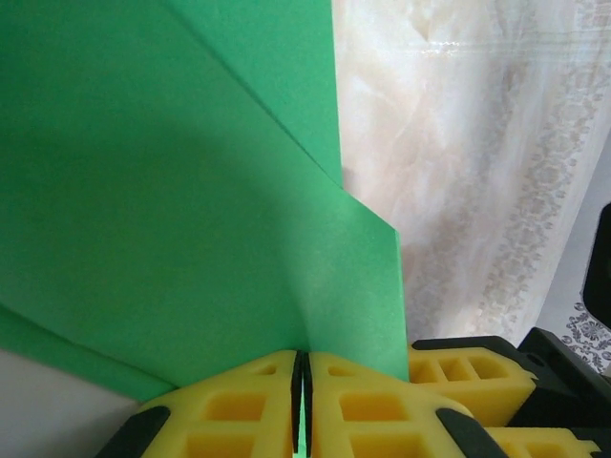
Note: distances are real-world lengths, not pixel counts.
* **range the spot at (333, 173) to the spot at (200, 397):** 5.1 cm
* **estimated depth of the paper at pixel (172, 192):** 5.8 cm
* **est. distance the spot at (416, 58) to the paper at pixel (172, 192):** 7.8 cm
